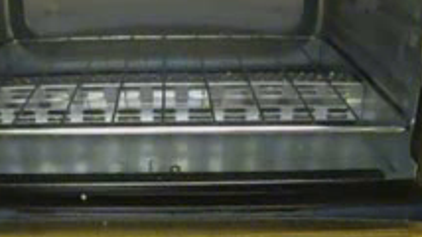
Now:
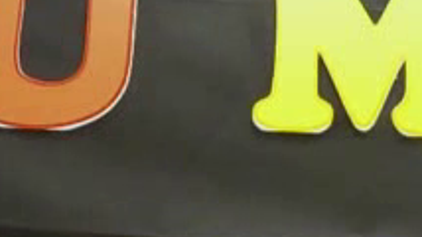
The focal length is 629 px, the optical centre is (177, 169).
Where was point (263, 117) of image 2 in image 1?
out of view
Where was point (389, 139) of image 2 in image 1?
out of view
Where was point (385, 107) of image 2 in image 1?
out of view
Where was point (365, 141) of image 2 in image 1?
out of view
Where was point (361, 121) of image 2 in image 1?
out of view
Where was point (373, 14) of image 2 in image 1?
out of view
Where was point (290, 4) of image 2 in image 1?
out of view
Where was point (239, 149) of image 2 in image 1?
out of view
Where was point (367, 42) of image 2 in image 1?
out of view
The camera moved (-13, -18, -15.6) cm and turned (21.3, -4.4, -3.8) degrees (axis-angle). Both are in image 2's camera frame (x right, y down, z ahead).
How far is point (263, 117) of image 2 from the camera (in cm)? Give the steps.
In image 1: out of view, so can't triangulate
Depth ≈ 83.5 cm
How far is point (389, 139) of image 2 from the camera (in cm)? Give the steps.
In image 1: out of view, so can't triangulate
Depth ≈ 82.0 cm
